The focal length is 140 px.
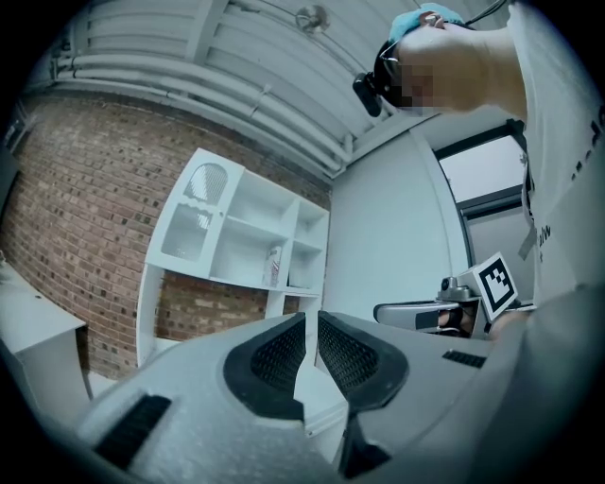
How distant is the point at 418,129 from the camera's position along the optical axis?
2.942 ft

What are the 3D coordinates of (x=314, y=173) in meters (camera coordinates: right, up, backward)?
(0.091, 0.805, -1.583)

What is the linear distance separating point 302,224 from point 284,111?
3.115 ft

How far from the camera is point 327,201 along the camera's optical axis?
1.625 meters

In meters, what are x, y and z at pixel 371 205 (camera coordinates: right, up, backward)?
(0.582, 0.326, -1.193)

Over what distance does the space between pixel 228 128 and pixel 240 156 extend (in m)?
0.363

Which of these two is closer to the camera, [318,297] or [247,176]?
[247,176]

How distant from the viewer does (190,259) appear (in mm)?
532

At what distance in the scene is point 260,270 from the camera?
963 millimetres

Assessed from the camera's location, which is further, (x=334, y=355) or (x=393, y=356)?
(x=334, y=355)

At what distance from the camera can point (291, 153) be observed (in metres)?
1.360

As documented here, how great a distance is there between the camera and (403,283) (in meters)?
0.828

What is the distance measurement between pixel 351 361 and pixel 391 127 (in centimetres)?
169.3

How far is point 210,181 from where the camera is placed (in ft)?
2.075

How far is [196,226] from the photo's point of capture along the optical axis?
56.9 cm

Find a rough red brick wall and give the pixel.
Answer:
(76, 208)

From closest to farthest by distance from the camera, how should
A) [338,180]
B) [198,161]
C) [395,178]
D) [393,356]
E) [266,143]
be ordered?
[393,356] → [198,161] → [395,178] → [266,143] → [338,180]

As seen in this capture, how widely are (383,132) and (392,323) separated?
1.631 metres
